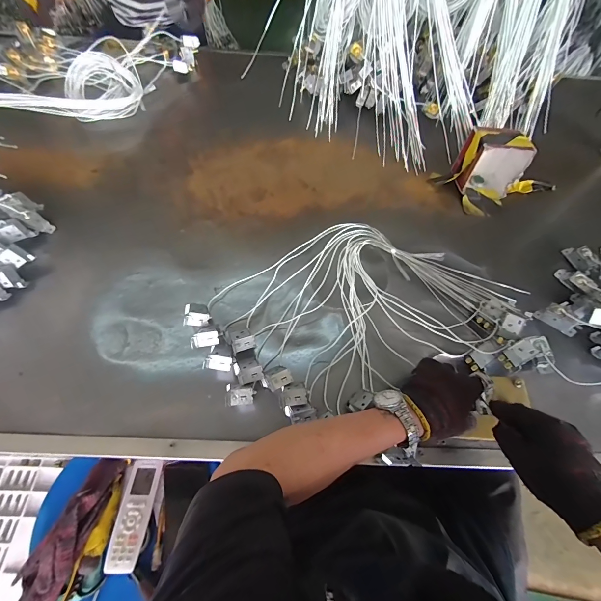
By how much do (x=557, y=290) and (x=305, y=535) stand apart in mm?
639

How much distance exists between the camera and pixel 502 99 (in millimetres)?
763

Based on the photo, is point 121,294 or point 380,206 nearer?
point 121,294

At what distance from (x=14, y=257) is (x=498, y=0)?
1.099 meters

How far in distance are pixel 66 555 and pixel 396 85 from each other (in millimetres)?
1076

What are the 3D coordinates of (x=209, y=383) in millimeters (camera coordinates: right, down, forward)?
(-146, 133, 499)

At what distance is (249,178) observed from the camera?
2.347ft

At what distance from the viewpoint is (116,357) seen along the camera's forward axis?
52.1 cm

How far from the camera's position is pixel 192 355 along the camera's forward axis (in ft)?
1.722

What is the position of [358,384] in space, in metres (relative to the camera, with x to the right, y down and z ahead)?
(0.093, 0.136, 0.504)

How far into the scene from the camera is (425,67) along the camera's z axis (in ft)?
2.779

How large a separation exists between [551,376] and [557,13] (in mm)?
734

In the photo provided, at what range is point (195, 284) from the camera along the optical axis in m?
0.586

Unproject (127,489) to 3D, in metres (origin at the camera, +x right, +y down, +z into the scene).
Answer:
(-0.309, 0.337, 0.558)

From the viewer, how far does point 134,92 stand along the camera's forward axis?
79.8cm

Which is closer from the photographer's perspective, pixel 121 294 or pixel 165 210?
pixel 121 294

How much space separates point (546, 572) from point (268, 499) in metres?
1.202

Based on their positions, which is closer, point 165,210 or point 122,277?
point 122,277

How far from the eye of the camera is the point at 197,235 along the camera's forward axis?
2.084 ft

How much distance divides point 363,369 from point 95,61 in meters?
1.017

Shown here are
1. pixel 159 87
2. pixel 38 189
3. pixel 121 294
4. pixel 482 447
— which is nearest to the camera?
pixel 482 447

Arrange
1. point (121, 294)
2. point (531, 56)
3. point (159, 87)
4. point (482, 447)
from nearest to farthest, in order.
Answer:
1. point (482, 447)
2. point (121, 294)
3. point (531, 56)
4. point (159, 87)

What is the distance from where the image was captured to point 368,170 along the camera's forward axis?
0.751 m
